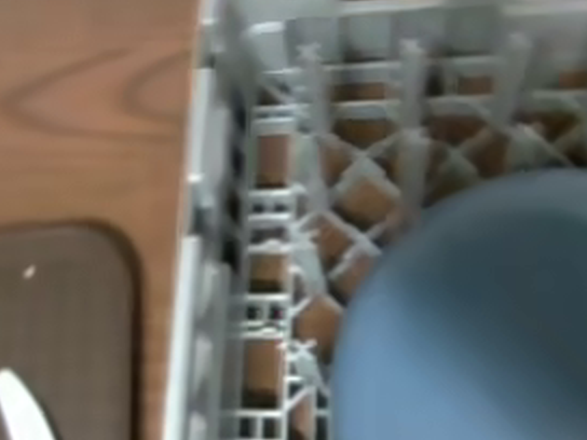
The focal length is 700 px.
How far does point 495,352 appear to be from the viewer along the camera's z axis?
10.64 inches

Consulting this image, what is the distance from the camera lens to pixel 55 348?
422 mm

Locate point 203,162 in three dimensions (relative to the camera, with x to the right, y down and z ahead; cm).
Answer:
(-4.6, -2.9, 36.0)

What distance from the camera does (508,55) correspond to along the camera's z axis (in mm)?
381

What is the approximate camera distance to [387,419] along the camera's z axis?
286 mm

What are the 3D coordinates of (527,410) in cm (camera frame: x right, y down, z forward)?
(8.5, 7.0, 25.8)

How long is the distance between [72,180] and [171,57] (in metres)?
0.114

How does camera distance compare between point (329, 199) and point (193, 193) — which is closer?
point (193, 193)

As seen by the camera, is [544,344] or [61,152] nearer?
[544,344]

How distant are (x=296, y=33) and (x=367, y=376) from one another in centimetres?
23.6

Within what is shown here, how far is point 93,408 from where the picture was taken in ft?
1.322

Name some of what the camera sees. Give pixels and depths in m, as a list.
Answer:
- blue plate (572, 393): 0.254 m

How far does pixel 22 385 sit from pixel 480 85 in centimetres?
34.0

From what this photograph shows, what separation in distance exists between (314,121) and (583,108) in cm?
15.9

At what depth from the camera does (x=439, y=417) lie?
27.3cm

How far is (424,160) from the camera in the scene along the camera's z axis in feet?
1.204

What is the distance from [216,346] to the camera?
1.177 ft
